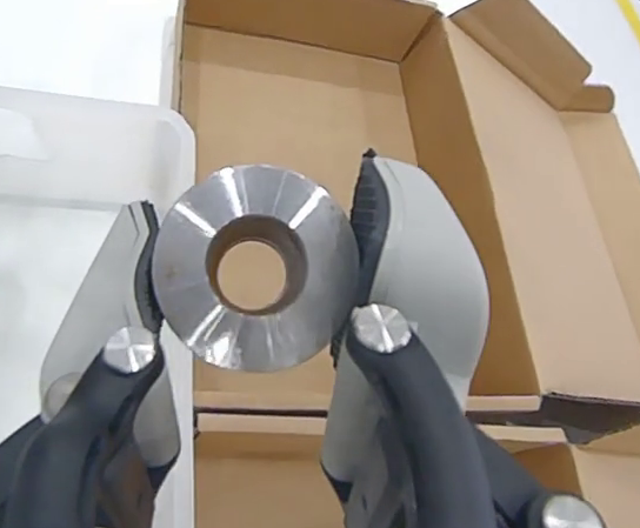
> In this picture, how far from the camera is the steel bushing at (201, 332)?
10.9 cm or so.
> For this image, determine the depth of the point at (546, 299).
Its depth is about 39.4 cm.
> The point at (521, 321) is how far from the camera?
35.9 cm from the camera.
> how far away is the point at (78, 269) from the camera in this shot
About 34.1 cm.
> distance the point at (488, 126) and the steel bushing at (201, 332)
Looks like 37.8 cm.
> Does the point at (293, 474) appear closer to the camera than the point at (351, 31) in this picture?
Yes.
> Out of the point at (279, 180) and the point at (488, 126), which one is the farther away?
That's the point at (488, 126).
